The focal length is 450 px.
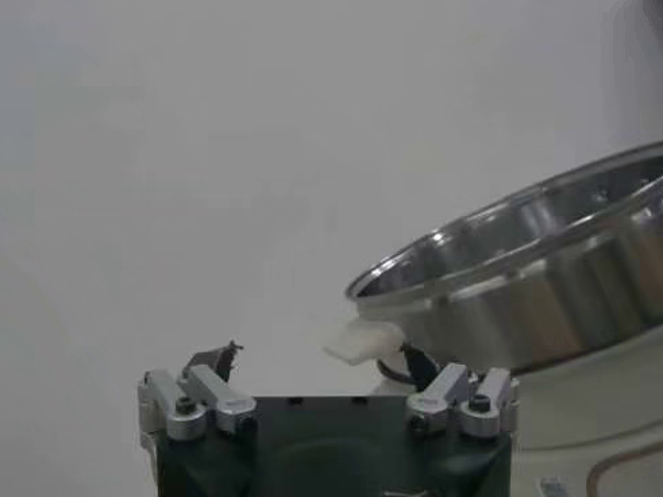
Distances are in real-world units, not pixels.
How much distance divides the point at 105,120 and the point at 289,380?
474 millimetres

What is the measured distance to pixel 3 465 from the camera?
0.572 meters

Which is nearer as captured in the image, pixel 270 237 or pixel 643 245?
pixel 643 245

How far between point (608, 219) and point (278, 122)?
1.725ft

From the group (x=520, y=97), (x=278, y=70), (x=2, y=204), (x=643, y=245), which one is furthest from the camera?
(x=520, y=97)

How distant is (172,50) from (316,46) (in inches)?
8.95

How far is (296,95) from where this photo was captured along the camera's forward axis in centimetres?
70.5

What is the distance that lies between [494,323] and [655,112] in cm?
88.6

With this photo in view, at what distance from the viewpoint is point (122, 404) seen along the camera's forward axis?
0.618 m

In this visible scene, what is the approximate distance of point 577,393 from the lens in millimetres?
281

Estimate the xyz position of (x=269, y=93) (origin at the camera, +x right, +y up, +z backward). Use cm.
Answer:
(-9.9, 24.2, -69.2)

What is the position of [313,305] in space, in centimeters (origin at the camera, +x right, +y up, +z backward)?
(-2.9, -9.0, -70.1)

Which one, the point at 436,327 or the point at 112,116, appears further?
the point at 112,116

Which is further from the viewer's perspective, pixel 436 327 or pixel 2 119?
pixel 2 119

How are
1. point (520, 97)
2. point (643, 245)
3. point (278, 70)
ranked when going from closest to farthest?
point (643, 245)
point (278, 70)
point (520, 97)

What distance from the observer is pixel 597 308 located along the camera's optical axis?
0.268 meters

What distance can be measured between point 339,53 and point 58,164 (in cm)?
46.5

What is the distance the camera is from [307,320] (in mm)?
696

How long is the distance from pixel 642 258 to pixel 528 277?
6.2cm

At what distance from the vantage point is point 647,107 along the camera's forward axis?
0.915 metres

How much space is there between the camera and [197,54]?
2.171ft

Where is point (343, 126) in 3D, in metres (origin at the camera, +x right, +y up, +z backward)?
(0.018, 0.198, -0.726)

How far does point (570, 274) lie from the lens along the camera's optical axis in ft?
0.878
